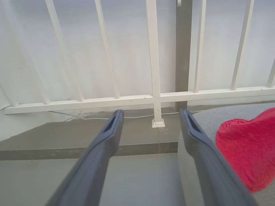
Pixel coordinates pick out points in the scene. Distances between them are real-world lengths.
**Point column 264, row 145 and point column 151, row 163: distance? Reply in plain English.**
About 526 mm apart.

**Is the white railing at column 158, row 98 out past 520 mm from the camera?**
yes

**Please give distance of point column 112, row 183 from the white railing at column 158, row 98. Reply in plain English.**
Roughly 437 mm in a straight line.

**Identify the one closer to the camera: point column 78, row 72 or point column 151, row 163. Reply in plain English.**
Point column 151, row 163 is closer.

